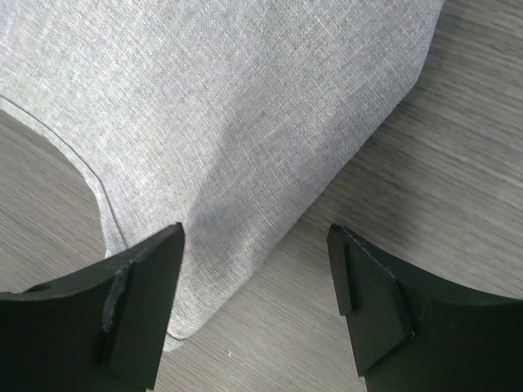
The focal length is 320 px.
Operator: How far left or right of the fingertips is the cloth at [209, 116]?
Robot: Left: 0.024 m
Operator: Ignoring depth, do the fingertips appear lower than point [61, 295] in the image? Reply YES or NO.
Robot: NO
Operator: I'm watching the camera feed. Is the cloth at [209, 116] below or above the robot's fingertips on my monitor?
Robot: Above
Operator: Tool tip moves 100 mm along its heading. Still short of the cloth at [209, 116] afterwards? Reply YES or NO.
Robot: NO
